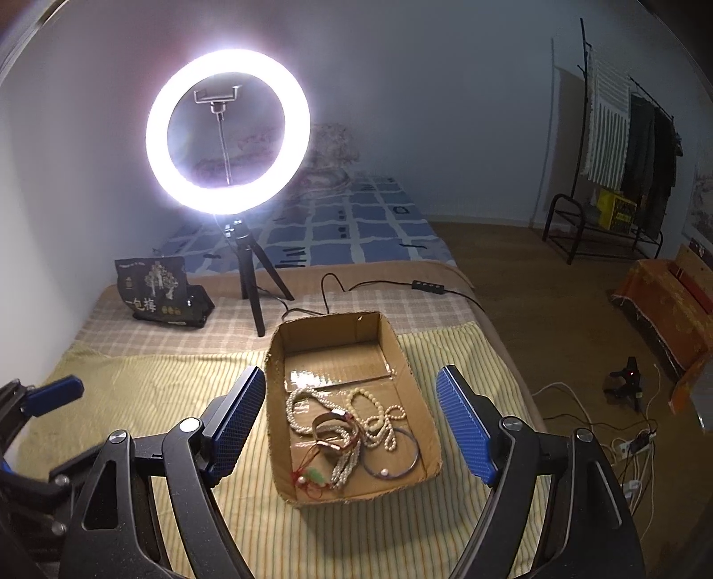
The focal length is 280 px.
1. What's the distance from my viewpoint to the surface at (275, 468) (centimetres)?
23.4 cm
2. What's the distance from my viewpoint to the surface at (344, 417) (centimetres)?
31.6 cm
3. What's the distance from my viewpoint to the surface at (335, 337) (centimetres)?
43.2 cm
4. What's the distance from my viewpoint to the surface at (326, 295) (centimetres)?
56.0 cm
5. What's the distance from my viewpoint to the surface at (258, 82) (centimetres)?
27.4 cm
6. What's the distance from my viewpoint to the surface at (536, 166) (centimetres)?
146.7 cm
